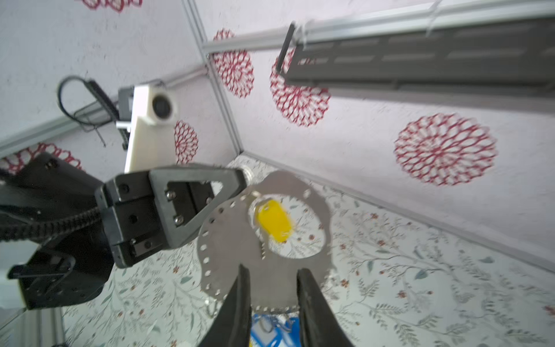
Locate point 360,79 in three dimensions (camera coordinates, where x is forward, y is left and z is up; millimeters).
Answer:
(345, -151, 149)

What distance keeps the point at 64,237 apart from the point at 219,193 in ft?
0.498

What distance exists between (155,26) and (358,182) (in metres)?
0.782

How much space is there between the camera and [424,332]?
0.341m

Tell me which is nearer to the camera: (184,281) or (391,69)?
(391,69)

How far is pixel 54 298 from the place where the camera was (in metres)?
0.186

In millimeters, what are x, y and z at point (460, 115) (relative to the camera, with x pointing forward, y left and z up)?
(371, -353, 96)

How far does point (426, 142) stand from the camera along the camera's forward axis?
434mm

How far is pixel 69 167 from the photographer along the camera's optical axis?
185 mm

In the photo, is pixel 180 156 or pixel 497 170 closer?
pixel 497 170

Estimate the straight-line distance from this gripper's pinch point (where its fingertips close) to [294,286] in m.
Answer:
0.038

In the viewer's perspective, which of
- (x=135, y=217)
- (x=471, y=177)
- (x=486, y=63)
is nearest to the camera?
(x=135, y=217)

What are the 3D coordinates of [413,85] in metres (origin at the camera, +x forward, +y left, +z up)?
(0.303, -0.216, 0.122)

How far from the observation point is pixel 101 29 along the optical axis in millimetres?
519

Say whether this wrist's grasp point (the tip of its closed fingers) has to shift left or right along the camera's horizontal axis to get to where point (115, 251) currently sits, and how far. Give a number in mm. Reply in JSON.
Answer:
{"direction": "left", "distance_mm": 121}

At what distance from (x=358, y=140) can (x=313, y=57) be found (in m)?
0.240

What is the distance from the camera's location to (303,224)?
55.8 centimetres

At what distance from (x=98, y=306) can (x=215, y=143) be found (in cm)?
60.7

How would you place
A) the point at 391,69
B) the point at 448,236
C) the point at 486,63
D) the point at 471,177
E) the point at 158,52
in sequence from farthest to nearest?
the point at 158,52 → the point at 448,236 → the point at 471,177 → the point at 391,69 → the point at 486,63

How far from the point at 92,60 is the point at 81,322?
2.070 feet

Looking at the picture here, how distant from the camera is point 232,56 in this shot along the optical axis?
0.667 m

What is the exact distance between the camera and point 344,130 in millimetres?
550

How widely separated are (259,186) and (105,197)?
117mm

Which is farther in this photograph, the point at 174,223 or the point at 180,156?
the point at 180,156

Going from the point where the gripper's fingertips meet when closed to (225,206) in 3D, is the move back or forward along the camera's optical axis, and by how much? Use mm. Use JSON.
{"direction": "forward", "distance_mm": 53}

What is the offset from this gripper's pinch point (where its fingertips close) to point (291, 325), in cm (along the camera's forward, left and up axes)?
(28.8, -3.1, -23.9)

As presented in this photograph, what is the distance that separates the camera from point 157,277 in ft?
1.724
